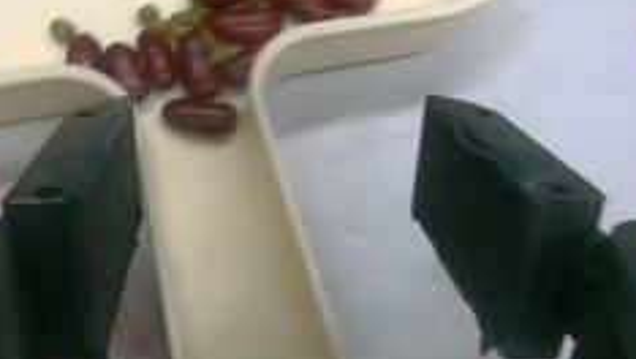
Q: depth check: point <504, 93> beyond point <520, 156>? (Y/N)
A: Y.
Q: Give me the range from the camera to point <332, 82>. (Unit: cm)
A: 13.9 centimeters.
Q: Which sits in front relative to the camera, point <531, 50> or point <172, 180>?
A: Point <172, 180>.
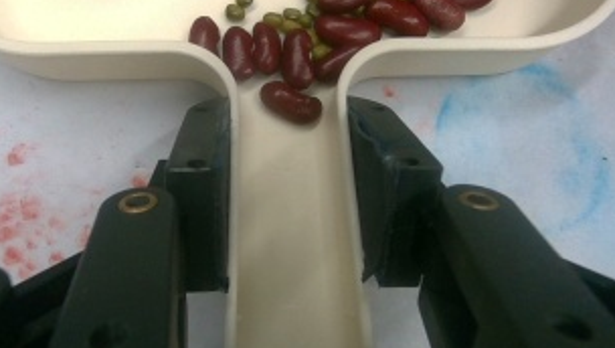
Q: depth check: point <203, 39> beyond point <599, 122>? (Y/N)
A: N.
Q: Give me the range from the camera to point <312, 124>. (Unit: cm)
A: 10.5 centimeters.
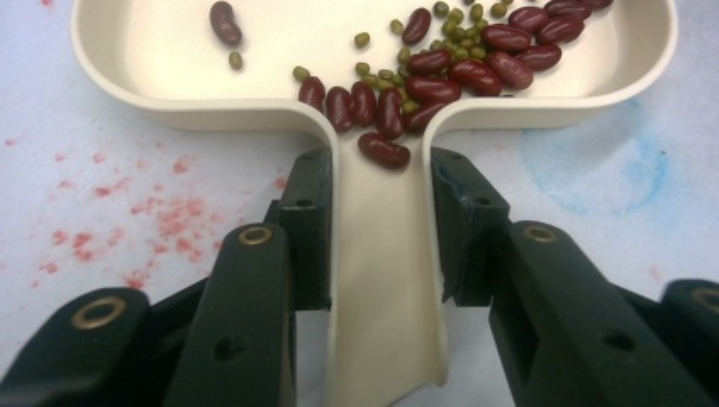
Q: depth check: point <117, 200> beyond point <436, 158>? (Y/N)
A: Y.
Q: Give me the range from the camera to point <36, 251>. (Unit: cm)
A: 10.9 centimeters.
